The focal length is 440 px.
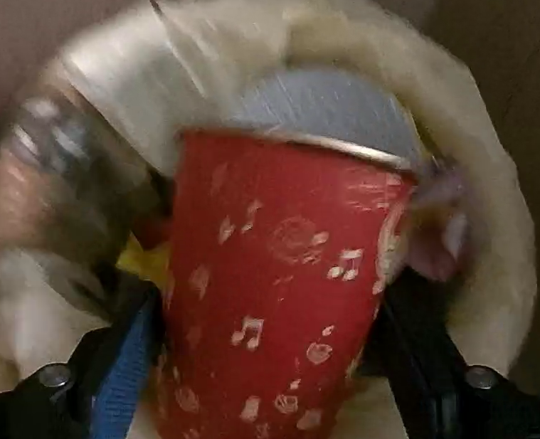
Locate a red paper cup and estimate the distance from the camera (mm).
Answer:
(279,293), 86 mm

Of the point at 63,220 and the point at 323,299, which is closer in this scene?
the point at 323,299

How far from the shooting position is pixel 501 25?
330 millimetres

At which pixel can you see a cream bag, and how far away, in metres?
(492, 151), 0.196 metres

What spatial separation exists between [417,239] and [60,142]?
0.161 metres

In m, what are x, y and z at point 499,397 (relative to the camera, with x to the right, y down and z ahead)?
(0.043, 0.034, 0.070)

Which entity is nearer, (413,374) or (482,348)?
(413,374)

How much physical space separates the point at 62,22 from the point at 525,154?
40.3 cm

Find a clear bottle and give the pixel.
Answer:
(65,165)

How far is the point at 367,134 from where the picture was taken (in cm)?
21.0

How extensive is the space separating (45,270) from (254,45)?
140 mm

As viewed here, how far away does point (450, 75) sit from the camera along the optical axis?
8.45 inches

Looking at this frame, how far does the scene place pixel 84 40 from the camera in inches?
7.12

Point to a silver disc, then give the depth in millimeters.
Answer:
(321, 108), 212 millimeters

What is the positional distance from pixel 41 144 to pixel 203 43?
0.092 metres

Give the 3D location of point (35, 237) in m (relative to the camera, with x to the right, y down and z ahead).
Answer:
(-0.084, 0.008, 0.142)

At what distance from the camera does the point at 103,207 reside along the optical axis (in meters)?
0.185

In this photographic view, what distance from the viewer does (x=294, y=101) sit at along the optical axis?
21.3 centimetres

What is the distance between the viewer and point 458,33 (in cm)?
37.3

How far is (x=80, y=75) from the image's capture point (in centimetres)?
17.3

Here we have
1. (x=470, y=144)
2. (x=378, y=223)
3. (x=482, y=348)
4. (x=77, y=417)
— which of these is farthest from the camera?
(x=470, y=144)
